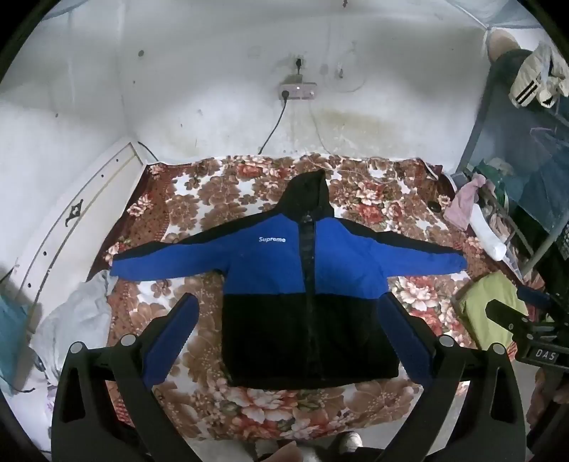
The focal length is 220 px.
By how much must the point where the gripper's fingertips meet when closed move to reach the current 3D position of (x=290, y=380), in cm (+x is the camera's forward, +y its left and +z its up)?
(34.6, -0.5, -33.9)

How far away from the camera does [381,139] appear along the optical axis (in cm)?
107.1

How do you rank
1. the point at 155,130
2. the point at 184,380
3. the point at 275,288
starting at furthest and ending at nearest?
the point at 155,130 → the point at 275,288 → the point at 184,380

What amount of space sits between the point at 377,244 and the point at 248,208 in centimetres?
56.6

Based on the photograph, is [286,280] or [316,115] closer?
[286,280]

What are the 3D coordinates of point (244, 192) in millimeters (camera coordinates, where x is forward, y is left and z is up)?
(1010, 208, 204)

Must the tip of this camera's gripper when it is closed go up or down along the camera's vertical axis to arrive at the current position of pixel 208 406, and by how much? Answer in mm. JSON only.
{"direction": "down", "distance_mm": 394}

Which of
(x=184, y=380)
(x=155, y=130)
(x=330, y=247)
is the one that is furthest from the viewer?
(x=155, y=130)

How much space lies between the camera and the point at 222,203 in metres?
0.958

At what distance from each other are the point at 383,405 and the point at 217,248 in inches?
29.14

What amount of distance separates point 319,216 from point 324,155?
447mm

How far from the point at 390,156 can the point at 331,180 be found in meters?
0.437

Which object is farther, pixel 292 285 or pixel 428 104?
pixel 428 104

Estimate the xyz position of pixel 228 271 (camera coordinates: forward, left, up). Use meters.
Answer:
(0.699, 0.198, -0.117)

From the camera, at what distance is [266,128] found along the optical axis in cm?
104.0

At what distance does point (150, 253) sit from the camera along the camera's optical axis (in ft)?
2.353

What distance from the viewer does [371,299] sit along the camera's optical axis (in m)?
0.650

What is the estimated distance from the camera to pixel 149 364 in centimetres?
5.8

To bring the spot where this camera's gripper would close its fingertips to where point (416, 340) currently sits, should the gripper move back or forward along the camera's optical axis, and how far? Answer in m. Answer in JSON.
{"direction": "back", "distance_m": 0.061}

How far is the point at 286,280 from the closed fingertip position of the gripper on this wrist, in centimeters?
57.5

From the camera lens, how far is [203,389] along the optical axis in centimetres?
43.4

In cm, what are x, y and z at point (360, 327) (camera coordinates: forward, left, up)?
(57.9, -21.2, -27.0)

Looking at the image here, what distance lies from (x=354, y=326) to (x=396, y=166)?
0.961 metres

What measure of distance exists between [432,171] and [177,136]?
1.489 metres

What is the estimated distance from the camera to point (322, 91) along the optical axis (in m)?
0.892

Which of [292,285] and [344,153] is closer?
[292,285]

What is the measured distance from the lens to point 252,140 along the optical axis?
1.089 m
